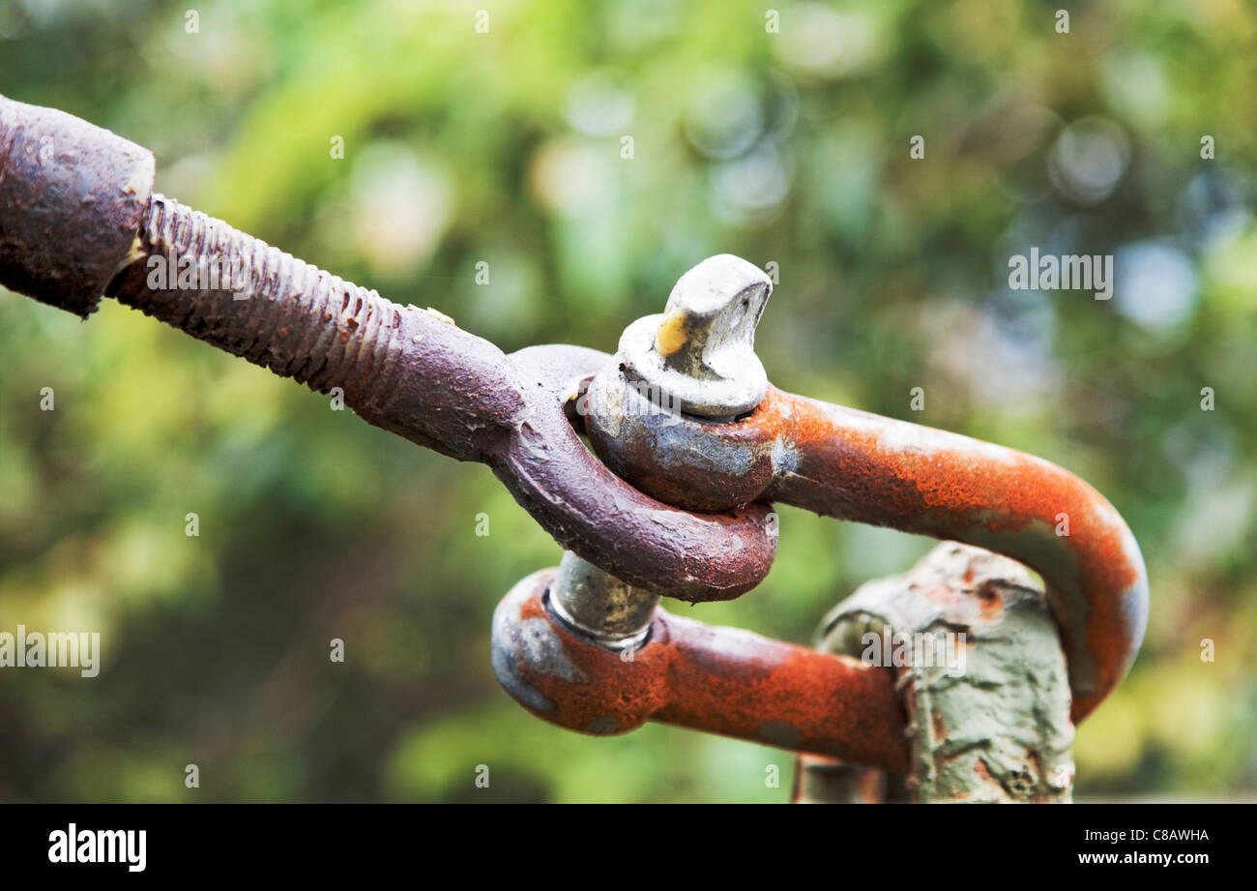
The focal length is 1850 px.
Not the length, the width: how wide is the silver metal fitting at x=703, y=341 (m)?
0.014 meters
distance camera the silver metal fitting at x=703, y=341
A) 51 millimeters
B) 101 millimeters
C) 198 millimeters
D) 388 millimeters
C
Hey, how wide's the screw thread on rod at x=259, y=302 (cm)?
1.1 centimeters
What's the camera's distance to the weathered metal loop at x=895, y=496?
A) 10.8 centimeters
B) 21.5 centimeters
B
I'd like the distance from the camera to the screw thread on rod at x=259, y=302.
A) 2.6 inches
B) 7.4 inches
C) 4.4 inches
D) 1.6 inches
B
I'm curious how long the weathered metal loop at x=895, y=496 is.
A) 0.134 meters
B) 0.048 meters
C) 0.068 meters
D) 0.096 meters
C
